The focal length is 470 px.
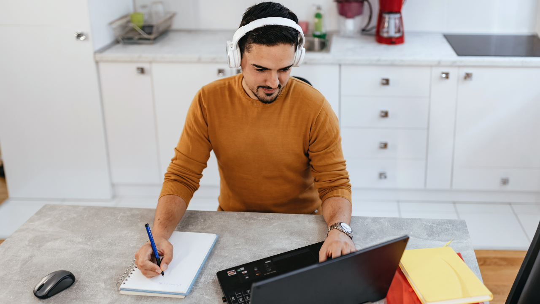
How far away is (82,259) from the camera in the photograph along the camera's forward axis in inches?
46.4

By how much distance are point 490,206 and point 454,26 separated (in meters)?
1.13

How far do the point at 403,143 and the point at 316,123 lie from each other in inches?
51.8

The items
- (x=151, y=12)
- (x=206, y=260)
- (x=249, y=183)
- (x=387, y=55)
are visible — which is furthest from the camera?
(x=151, y=12)

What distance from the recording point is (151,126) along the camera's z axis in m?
2.72

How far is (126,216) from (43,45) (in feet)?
5.37

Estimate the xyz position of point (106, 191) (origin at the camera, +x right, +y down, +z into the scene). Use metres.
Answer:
(-1.01, 0.25, 2.88)

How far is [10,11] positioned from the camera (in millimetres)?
2496

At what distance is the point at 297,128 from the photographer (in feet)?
4.86

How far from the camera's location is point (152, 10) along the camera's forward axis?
2994 mm

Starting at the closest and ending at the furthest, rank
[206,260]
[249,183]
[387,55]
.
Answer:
[206,260], [249,183], [387,55]

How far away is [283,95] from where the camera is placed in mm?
1497

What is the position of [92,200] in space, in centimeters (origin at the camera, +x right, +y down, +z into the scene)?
(-111, 30, 290)

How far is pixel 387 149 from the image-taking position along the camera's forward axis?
268cm

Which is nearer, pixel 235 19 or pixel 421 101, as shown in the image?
pixel 421 101

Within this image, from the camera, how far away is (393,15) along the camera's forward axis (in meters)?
2.64

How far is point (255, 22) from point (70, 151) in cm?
192

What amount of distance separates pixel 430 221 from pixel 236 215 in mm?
555

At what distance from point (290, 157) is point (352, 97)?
46.2 inches

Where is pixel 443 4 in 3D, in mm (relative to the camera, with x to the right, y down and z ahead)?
(1072, -913, 2875)

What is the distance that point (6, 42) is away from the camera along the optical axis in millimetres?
2562

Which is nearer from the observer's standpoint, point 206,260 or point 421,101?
point 206,260
